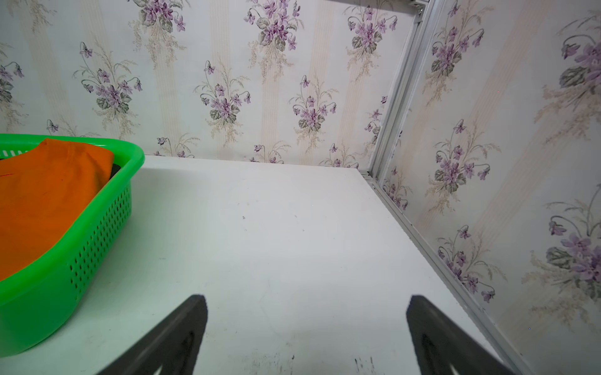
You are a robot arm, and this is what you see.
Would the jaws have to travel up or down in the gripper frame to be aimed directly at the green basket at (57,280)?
In gripper coordinates, pointing straight at the green basket at (57,280) requires the gripper to move down.
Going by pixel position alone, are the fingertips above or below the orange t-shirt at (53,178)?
The fingertips appear below the orange t-shirt at (53,178) in the picture.
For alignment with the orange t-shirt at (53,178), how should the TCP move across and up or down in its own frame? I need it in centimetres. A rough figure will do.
It's 32 cm left and 2 cm down in the gripper's frame.
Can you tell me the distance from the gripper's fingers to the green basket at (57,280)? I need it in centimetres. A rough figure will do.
Roughly 23 cm.
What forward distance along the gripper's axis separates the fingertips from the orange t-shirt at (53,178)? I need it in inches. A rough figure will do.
7 in from the fingertips.
